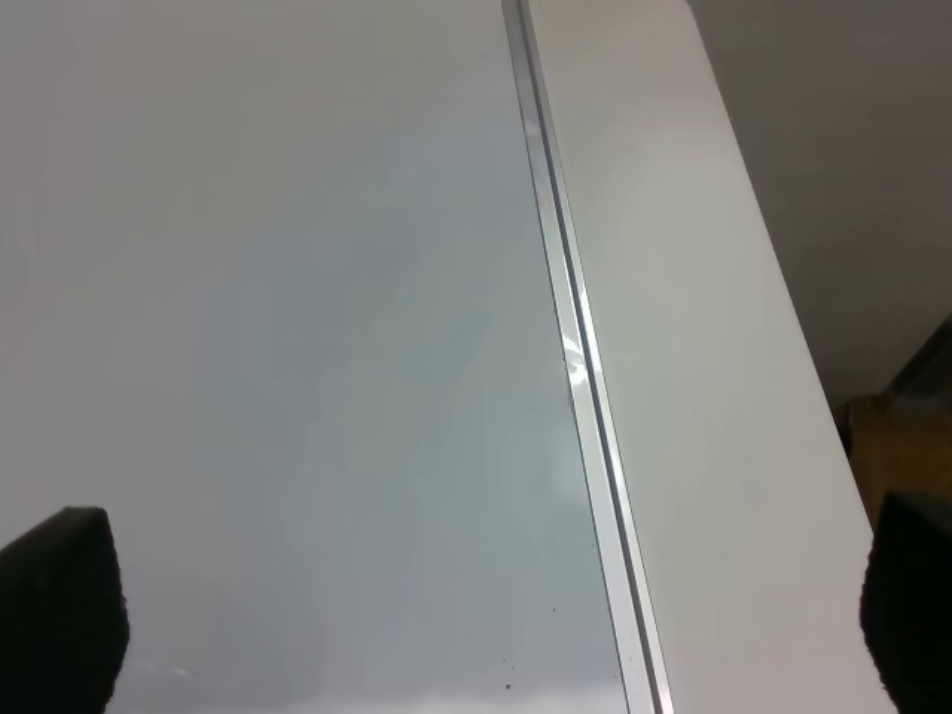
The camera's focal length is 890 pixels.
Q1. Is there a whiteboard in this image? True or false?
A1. true

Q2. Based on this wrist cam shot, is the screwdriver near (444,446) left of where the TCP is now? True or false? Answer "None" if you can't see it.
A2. None

